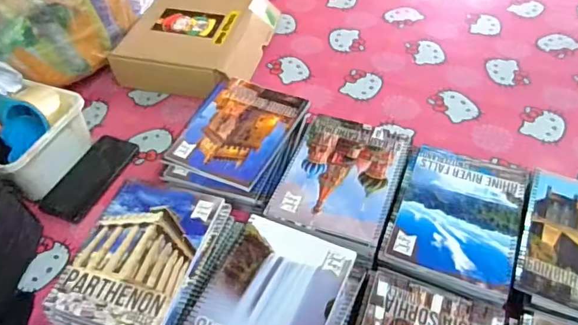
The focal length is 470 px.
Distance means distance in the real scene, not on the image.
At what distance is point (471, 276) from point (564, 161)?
325mm

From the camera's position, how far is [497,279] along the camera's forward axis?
551 millimetres

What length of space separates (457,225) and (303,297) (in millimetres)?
219

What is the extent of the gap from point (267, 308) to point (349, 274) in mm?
105

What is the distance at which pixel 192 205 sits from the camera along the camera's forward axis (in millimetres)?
642

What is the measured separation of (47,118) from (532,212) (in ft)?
2.309

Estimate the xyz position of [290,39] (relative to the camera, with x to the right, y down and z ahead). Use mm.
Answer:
(3, -257, 983)

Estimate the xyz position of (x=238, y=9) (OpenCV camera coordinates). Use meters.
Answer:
(-0.100, -0.302, 0.927)

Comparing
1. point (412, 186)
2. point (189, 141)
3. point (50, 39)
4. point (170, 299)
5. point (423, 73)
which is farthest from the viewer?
point (423, 73)

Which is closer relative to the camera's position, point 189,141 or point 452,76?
point 189,141

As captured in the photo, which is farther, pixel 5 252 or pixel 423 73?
pixel 423 73

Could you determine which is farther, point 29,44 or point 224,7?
point 224,7

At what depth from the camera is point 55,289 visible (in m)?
0.565

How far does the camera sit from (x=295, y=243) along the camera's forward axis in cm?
59.6

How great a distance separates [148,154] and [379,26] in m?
0.549

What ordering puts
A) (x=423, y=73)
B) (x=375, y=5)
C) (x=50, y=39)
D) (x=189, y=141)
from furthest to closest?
(x=375, y=5) → (x=423, y=73) → (x=50, y=39) → (x=189, y=141)

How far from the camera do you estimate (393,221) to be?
61.2 cm

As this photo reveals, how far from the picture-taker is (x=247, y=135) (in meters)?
0.718

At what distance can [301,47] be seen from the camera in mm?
964

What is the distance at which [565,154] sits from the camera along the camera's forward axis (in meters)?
0.756

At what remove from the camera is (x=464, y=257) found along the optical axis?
57.1 cm

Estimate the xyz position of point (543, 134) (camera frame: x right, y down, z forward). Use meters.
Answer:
(0.426, -0.047, 0.781)

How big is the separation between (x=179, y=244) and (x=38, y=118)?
12.18 inches
